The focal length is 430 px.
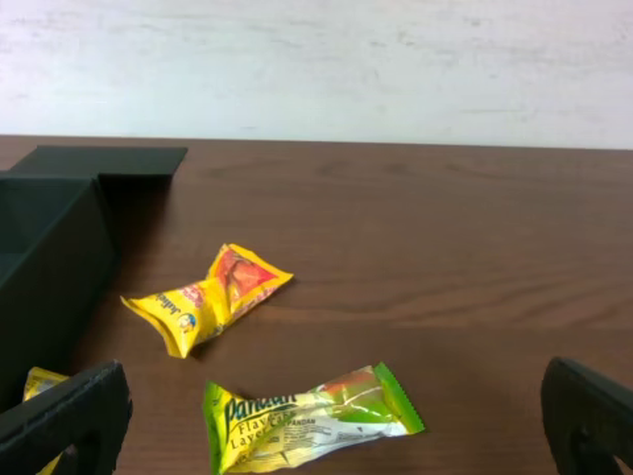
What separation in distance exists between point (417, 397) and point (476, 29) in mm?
465

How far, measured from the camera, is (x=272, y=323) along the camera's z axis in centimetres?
32.6

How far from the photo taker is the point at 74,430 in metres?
0.079

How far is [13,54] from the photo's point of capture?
57.1cm

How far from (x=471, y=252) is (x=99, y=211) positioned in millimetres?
327

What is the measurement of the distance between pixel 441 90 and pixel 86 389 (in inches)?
22.85

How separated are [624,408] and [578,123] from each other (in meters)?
0.640

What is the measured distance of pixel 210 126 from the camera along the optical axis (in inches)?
24.21

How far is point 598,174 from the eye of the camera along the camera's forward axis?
0.536m

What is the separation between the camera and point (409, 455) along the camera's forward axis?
9.60 inches

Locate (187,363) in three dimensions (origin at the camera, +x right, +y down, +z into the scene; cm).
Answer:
(-8.8, 8.7, 29.6)

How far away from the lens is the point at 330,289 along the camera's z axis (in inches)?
14.05

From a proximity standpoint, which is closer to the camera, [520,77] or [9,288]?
[9,288]

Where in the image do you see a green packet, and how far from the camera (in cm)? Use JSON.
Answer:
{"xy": [310, 414], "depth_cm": 24.6}

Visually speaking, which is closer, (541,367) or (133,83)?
(541,367)

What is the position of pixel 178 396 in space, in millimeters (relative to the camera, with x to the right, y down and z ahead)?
(-88, 102, 275)

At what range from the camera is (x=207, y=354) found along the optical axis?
30.3 centimetres
